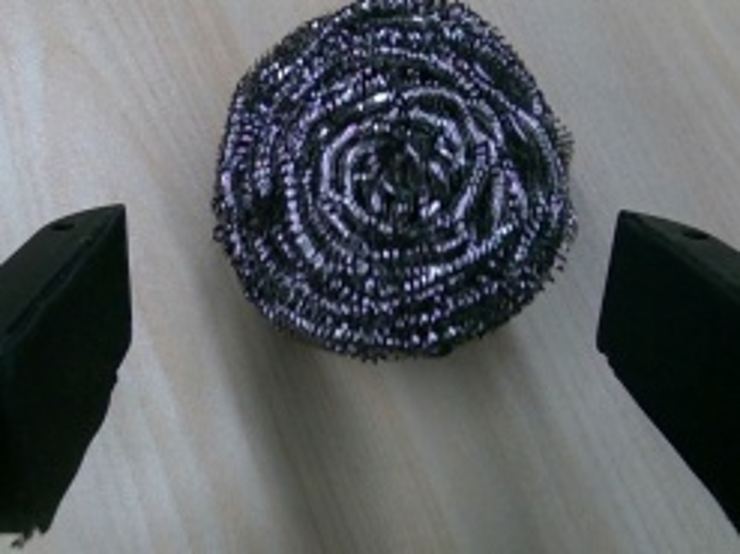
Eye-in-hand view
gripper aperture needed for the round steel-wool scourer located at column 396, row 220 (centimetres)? 5.5 cm
